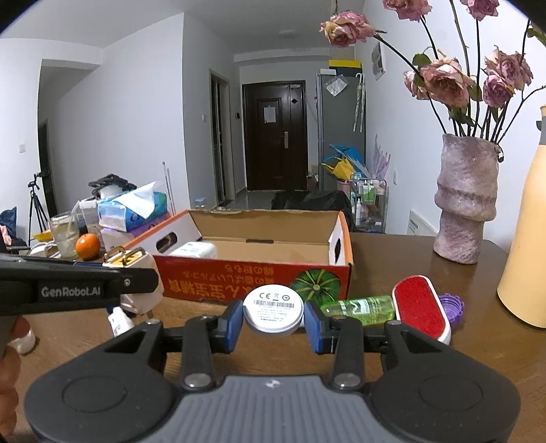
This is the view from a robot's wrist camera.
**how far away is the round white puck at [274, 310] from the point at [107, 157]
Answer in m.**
I'd say 3.48 m.

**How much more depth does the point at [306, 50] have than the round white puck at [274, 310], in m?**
The point at [306, 50] sits 3.30 m further back.

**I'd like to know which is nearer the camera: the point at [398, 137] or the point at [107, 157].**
The point at [398, 137] is in front.

